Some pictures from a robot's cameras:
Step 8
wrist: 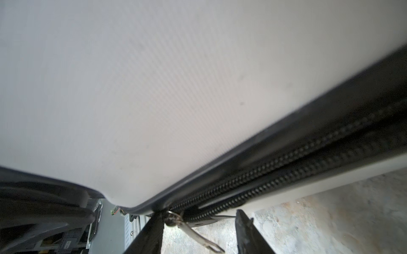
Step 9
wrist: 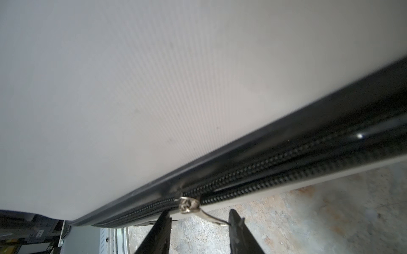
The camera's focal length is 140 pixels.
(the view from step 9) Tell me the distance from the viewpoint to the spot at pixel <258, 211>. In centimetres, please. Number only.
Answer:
16.4
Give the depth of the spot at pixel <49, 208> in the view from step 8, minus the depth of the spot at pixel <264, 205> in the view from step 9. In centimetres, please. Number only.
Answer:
-7.2
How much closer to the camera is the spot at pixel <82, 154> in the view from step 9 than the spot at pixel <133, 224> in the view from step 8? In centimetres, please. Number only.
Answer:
33.8
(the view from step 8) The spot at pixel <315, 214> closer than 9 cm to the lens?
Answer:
Nope
